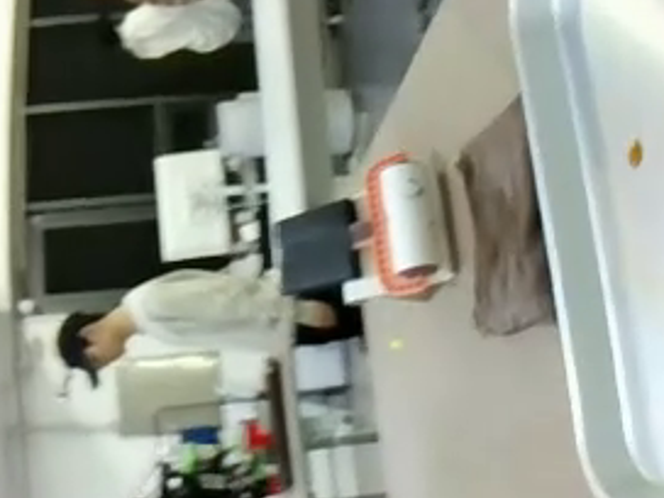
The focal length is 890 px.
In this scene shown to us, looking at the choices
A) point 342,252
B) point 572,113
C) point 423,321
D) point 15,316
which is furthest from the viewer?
point 15,316

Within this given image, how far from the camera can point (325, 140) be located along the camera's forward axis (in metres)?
2.212

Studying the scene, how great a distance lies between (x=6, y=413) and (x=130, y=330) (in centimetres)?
350.4

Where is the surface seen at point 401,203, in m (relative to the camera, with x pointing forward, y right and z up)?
(0.821, 0.064, 0.042)

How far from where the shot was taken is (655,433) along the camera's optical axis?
467 millimetres

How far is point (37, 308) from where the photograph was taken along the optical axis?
252.28 inches

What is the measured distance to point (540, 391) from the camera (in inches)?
25.17

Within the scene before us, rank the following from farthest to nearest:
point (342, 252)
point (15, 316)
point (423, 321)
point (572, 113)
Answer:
point (15, 316), point (423, 321), point (342, 252), point (572, 113)

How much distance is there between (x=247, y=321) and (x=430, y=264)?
207.2cm

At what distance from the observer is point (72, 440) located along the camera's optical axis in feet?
19.933

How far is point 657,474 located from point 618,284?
0.113m

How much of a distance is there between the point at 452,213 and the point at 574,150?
284mm

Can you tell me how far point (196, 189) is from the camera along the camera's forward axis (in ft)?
18.760

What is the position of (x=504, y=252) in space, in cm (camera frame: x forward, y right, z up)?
(67.0, 13.1, -0.2)

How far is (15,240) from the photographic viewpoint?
6237 mm

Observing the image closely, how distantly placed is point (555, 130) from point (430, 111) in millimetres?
334

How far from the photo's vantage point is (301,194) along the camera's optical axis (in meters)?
2.093

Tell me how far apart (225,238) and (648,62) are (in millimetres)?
5321

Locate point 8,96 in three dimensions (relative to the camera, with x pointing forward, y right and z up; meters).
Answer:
(6.128, -2.350, 1.109)

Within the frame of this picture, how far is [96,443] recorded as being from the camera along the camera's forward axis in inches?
240.79

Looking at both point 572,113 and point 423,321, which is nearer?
point 572,113

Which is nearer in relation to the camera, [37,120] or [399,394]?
[399,394]

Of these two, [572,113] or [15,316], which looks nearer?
[572,113]
